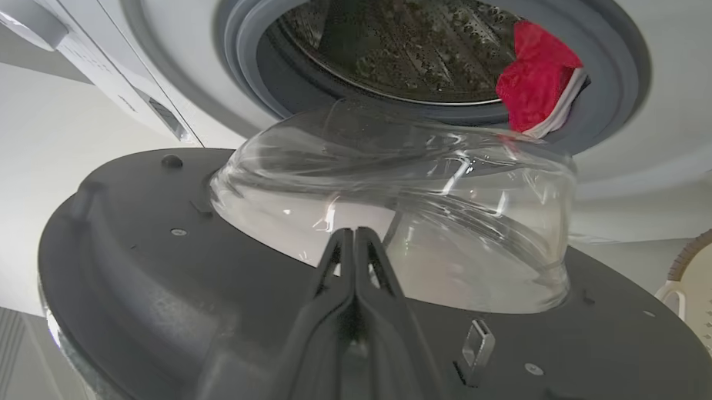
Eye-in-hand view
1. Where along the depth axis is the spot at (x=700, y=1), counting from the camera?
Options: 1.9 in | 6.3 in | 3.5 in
6.3 in
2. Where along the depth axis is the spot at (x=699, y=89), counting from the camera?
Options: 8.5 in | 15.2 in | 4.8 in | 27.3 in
8.5 in
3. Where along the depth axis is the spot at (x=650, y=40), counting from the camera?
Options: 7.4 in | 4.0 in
7.4 in
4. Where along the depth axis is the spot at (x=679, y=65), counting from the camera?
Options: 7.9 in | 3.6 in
7.9 in
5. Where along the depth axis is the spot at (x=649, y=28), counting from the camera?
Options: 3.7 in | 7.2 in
7.2 in
